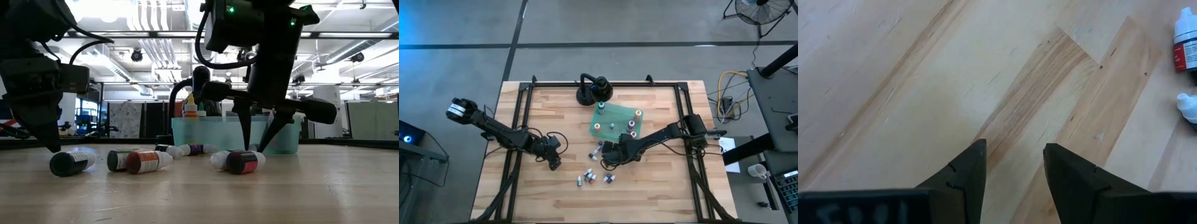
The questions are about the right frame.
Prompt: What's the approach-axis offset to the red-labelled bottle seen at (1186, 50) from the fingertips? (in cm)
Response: 6.1 centimeters

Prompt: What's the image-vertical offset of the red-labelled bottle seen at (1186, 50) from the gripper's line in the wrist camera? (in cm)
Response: 4.9 centimeters up

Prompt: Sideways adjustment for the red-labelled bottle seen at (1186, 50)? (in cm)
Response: 13.1 centimeters right

